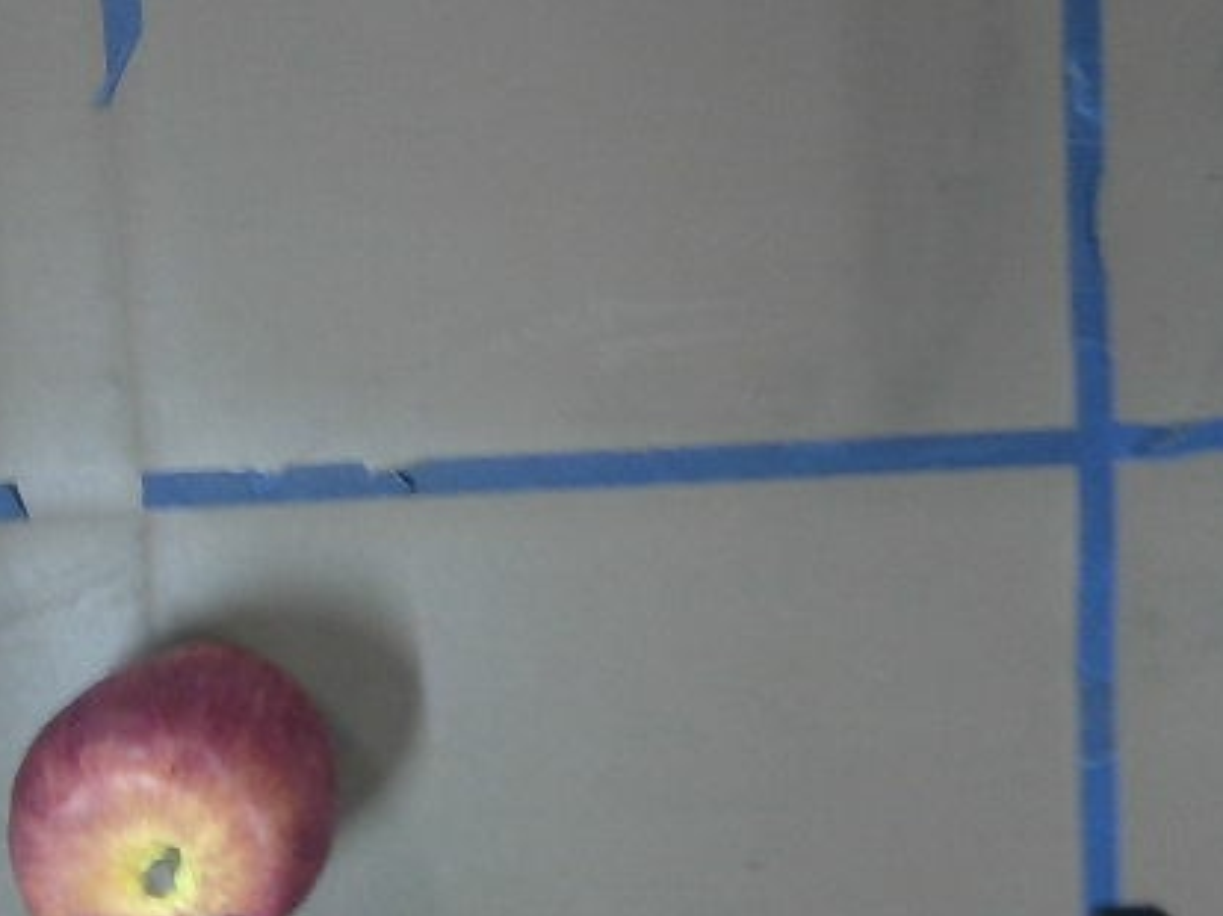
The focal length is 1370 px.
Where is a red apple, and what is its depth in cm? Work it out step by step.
Pixel: (175, 799)
Edges: (15, 867), (332, 754)
Apparent span = √((332 − 15)² + (867 − 754)²) = 337 px
Real span ≈ 7.5 cm
Distance from the camera = focal length × real span / apparent span = 1370 × 7.5 / 337 = 30.5 cm
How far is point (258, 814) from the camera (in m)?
0.31
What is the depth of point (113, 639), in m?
0.37
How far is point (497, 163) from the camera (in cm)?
34.9
